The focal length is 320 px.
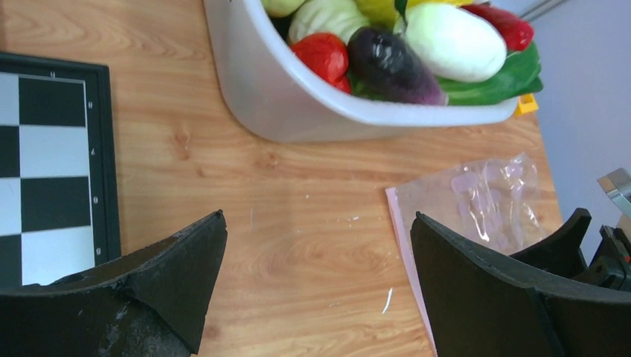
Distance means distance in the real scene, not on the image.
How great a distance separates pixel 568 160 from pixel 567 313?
882 millimetres

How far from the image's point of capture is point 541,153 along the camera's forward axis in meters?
0.719

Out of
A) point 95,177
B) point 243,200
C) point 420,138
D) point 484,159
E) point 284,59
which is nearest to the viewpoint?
point 284,59

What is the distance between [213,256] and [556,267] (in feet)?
1.304

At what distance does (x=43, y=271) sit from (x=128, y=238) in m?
0.063

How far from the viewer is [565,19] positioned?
2.491ft

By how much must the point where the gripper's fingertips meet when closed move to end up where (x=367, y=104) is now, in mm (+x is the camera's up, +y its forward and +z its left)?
(72, 79, -34)

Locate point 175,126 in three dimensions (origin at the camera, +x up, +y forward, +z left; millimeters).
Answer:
(52, 299, 136)

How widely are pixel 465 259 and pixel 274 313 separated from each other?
254 millimetres

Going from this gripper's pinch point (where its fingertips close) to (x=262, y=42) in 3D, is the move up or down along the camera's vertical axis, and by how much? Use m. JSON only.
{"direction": "up", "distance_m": 0.105}

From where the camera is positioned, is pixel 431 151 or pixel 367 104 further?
pixel 431 151

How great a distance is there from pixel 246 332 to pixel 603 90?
34.21 inches

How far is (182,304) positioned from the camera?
0.101 metres

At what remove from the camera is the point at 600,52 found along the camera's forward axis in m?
0.705

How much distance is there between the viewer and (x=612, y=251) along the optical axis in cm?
29.3

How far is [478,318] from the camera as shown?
8.6 cm

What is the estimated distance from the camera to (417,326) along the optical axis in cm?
40.3

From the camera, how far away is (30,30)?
254mm

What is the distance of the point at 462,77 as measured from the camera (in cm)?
29.6

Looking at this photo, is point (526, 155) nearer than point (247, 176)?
No

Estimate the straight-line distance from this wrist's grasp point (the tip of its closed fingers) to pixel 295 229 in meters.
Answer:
0.197

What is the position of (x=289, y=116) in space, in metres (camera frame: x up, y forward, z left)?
(0.054, 0.267, 0.027)

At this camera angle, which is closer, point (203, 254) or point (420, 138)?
point (203, 254)

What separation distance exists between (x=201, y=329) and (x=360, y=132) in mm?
267

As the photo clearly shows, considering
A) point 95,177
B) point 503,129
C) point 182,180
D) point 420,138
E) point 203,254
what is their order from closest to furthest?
point 203,254
point 95,177
point 182,180
point 420,138
point 503,129

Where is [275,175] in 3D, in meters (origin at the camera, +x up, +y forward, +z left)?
(0.007, 0.344, 0.049)

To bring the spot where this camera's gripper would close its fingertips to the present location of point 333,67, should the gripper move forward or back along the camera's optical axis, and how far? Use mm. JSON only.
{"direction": "forward", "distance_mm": 80}
